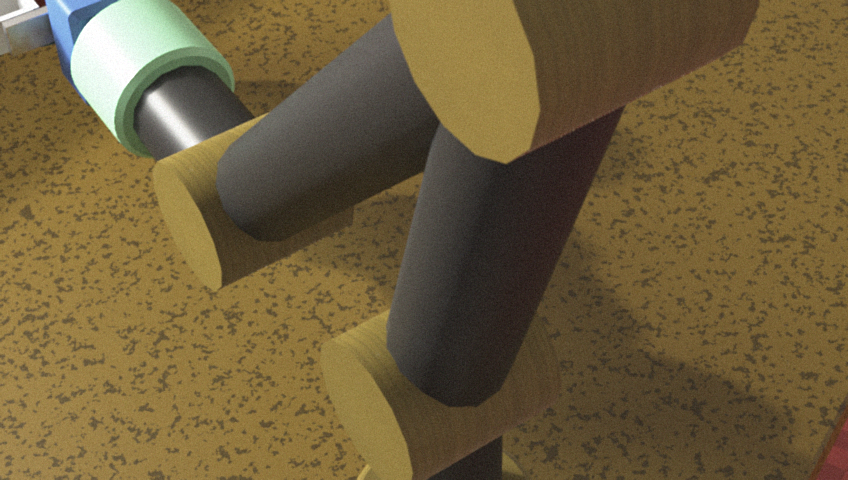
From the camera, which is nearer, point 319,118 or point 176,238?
point 319,118

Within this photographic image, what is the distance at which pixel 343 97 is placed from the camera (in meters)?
0.43

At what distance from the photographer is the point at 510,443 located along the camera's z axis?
2.109 ft

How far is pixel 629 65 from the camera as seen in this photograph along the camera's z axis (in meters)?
0.32

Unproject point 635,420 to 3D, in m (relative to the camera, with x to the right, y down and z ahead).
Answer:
(0.098, 0.084, 0.650)

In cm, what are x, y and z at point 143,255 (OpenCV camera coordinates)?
(-14.8, 0.8, 73.7)

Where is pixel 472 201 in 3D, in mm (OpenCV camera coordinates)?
(13, -11, 384)

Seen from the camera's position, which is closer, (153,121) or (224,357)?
(153,121)

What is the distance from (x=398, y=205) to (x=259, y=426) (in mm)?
162

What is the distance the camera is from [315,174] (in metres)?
0.48

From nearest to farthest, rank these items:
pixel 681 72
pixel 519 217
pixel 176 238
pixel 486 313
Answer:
pixel 681 72, pixel 519 217, pixel 486 313, pixel 176 238

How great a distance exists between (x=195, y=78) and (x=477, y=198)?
286 mm

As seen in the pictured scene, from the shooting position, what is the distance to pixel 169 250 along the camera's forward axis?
29.12 inches

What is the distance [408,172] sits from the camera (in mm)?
444

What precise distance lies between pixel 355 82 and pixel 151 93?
0.24 m

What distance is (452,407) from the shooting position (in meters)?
0.49

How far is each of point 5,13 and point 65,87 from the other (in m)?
0.13

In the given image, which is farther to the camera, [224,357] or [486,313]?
[224,357]

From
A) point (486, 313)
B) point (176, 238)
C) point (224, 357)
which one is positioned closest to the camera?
point (486, 313)

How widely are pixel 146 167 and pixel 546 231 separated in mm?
440

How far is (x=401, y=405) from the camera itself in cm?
48.0

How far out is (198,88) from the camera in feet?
2.07
